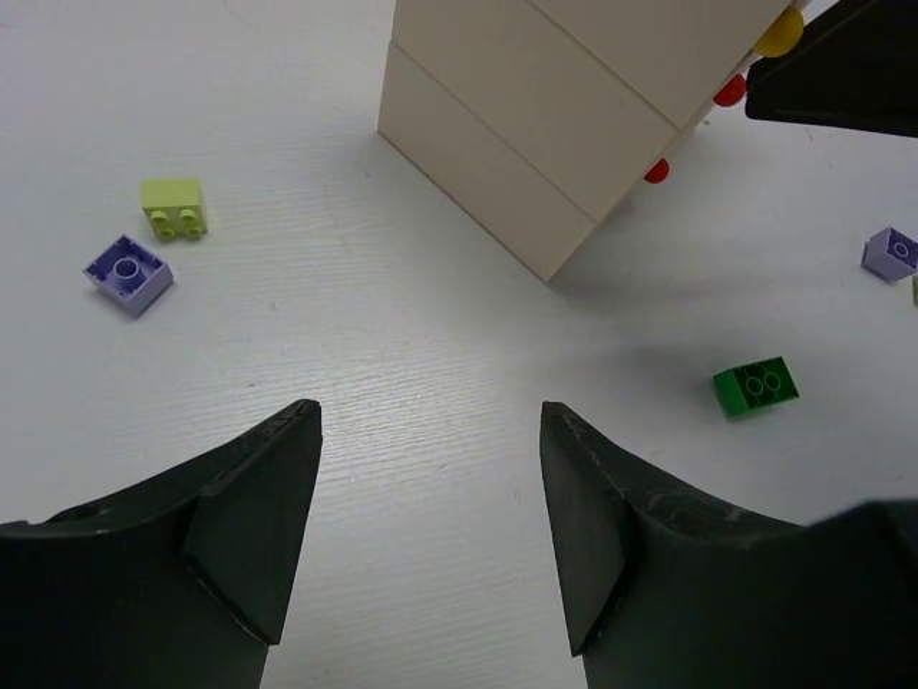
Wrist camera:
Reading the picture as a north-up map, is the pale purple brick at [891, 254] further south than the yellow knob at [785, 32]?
Yes.
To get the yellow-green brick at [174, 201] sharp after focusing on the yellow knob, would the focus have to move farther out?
Yes.
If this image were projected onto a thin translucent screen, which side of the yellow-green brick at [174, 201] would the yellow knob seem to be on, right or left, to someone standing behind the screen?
Left.
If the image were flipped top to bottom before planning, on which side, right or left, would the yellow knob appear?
Right.
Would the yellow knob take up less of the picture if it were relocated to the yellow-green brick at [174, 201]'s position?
Yes.
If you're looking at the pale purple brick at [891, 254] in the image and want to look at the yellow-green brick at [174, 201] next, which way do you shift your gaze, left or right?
Left.
